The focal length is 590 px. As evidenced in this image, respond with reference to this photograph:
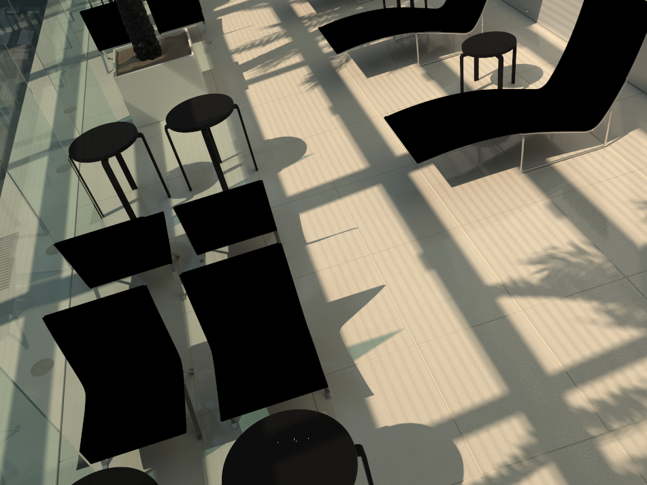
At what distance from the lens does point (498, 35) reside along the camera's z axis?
6.75 meters

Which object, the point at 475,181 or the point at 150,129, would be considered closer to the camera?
the point at 475,181

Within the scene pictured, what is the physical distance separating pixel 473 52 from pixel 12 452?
5.64 m

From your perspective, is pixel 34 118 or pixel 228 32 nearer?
pixel 34 118

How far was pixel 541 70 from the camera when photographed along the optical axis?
7095 millimetres

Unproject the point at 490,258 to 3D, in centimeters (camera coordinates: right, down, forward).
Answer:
(135, 13, 482)

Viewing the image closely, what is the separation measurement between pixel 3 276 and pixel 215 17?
24.5 ft

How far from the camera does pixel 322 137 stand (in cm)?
687

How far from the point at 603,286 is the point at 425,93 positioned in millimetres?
3593

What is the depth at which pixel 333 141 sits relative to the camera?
22.2 feet

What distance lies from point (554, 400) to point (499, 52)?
402 cm

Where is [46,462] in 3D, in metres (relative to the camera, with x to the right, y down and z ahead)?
(-1.55, 1.21, 3.17)

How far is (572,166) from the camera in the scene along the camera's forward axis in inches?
219

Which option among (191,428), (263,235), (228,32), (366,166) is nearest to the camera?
(191,428)

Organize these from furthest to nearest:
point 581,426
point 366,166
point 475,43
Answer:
point 475,43 > point 366,166 > point 581,426

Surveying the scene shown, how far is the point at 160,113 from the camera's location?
7948 mm

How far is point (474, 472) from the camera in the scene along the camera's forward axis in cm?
335

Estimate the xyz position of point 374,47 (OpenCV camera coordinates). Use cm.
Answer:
(68, -253, 849)

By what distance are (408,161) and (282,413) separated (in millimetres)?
3713

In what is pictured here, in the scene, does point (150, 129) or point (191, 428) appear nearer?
point (191, 428)

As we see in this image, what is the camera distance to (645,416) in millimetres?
3439

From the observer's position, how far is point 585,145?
19.0ft

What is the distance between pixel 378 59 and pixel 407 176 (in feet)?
9.08
